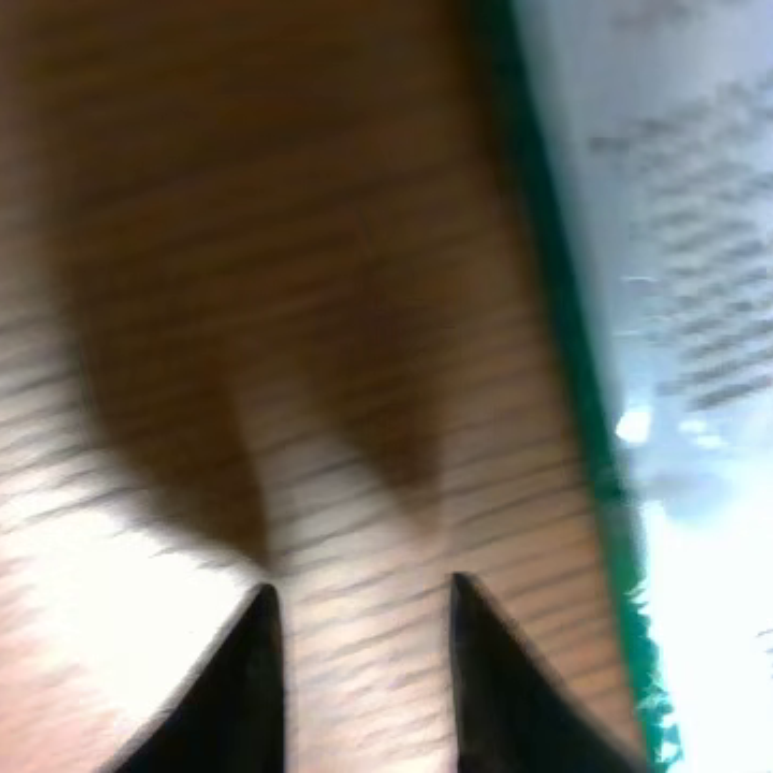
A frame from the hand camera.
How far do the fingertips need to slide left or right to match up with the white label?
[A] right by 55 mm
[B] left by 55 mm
[A]

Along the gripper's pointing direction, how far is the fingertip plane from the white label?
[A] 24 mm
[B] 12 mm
[A]

